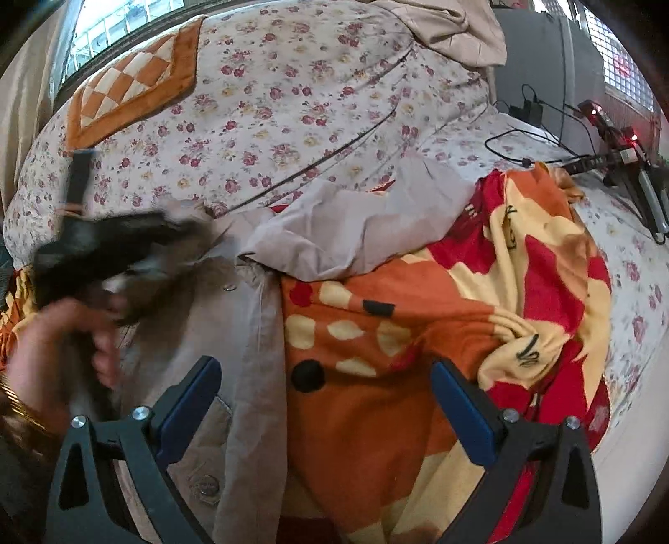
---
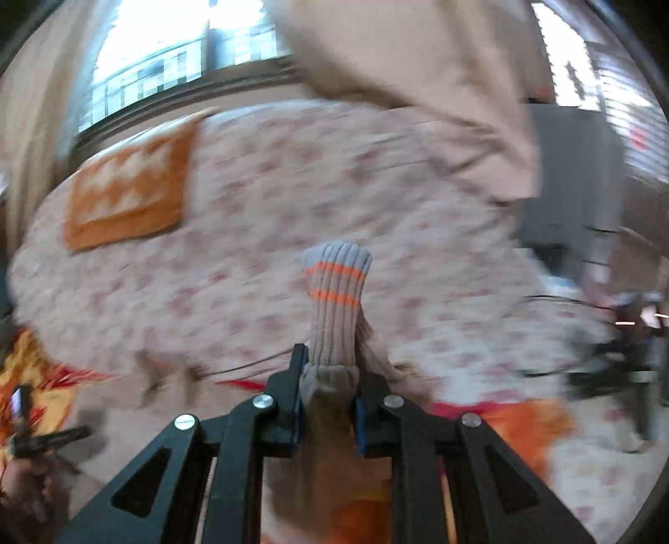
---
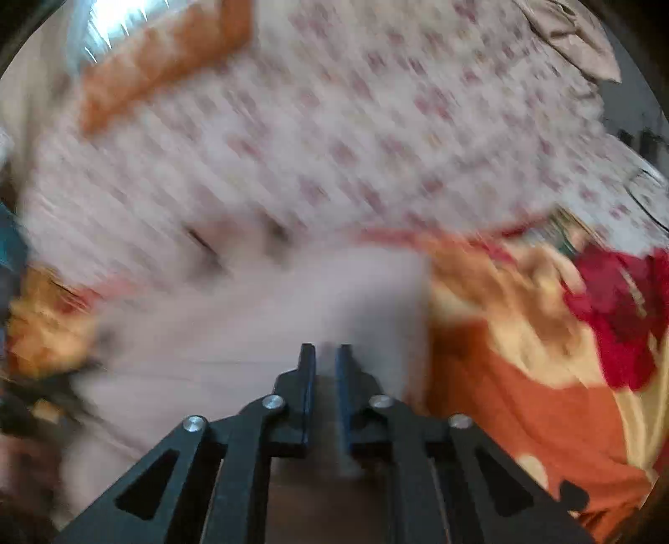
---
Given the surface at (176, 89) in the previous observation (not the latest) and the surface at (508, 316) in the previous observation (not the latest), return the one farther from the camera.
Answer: surface at (176, 89) in the previous observation (not the latest)
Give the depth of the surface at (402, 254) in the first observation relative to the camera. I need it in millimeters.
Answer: 271
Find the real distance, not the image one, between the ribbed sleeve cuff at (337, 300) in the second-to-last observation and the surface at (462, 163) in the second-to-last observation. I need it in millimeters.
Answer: 511
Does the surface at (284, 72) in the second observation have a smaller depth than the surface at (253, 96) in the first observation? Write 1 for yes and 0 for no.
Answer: 0
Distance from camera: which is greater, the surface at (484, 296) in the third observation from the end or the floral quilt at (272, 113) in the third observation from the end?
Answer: floral quilt at (272, 113) in the third observation from the end
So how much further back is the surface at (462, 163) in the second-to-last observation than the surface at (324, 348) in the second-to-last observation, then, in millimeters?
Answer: 340
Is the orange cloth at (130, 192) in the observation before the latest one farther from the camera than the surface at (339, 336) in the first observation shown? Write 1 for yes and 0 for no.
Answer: 1
